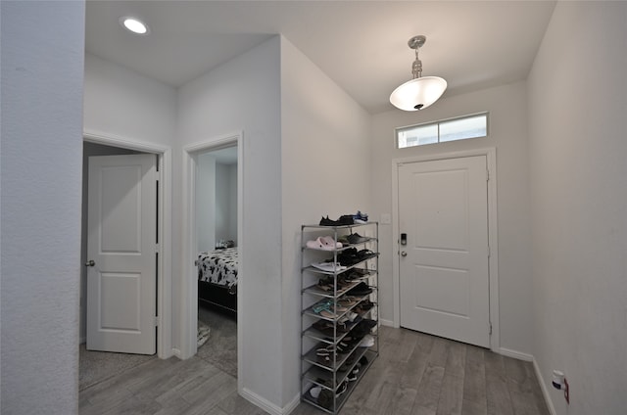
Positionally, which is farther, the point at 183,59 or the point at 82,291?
the point at 82,291

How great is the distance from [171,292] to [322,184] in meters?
1.78

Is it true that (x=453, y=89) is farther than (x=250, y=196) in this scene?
Yes

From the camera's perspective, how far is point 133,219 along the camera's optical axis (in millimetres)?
2387

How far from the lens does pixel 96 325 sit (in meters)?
2.42

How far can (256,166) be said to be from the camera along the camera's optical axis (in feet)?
6.04

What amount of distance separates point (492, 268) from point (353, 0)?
8.48 feet

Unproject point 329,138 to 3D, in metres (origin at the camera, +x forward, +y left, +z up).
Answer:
(2.29, -0.15, 0.65)

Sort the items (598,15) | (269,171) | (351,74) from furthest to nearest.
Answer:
(351,74), (269,171), (598,15)

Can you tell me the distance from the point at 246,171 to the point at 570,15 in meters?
2.10

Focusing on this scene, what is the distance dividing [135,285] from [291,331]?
1690mm

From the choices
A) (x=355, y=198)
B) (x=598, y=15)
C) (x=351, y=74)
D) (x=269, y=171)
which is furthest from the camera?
(x=355, y=198)

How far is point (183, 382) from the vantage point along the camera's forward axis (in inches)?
78.8

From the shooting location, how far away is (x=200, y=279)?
11.2 feet

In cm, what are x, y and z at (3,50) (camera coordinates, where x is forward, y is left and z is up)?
(52, 66, 34)

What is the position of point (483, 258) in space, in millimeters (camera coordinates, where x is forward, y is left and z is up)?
(2477, -1719, -520)

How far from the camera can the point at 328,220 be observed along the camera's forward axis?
1.91 metres

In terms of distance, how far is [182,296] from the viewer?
2.33 meters

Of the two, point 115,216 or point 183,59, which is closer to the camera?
point 183,59

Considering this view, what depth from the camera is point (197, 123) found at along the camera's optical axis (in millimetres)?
2260

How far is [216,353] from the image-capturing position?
240 cm

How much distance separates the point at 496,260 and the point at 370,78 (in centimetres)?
215

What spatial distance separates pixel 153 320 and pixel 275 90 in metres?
2.38
